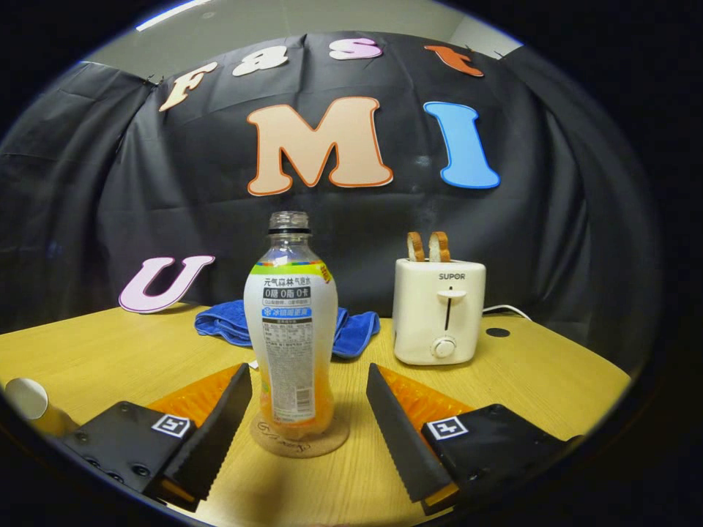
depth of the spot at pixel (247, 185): 0.612 m
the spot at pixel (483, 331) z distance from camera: 0.468 m
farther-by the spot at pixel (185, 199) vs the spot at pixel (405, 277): 0.318 m
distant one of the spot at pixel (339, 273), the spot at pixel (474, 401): The spot at pixel (339, 273)
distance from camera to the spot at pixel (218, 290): 0.722 m
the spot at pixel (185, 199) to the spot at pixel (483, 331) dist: 1.036 m
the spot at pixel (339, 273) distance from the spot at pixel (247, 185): 0.403 m
